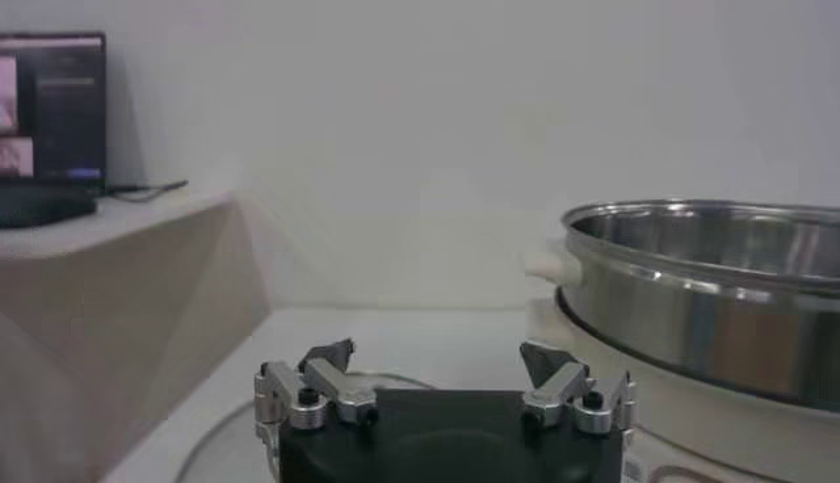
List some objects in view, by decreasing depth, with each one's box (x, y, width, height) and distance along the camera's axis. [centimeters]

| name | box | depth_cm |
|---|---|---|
| black computer monitor | [0, 33, 106, 156] | 67.4 |
| white electric cooker base | [529, 298, 311, 185] | 26.6 |
| stainless steel steamer pot | [526, 200, 314, 212] | 25.4 |

